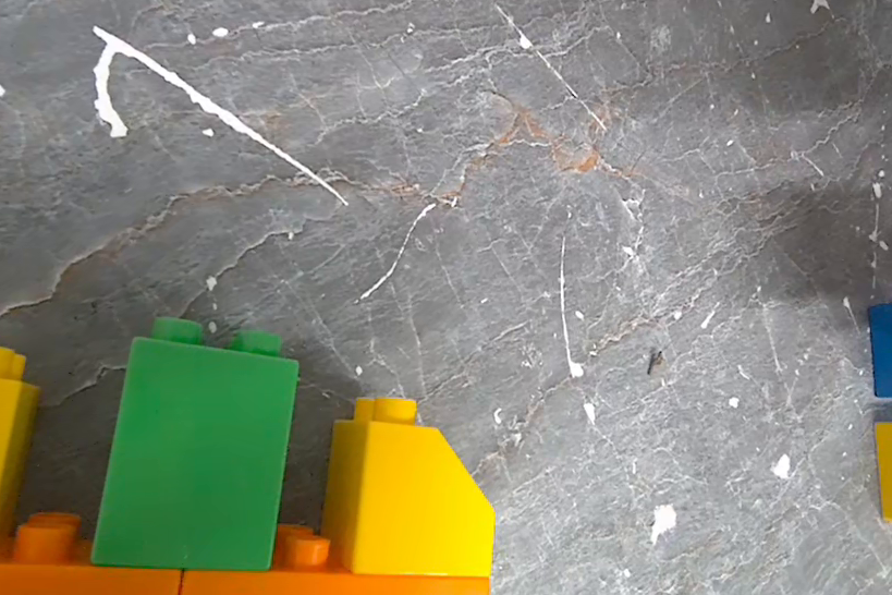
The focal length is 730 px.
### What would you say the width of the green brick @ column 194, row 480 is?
Somewhere near 3.1 centimeters.

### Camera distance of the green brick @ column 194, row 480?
Roughly 13.5 centimeters.

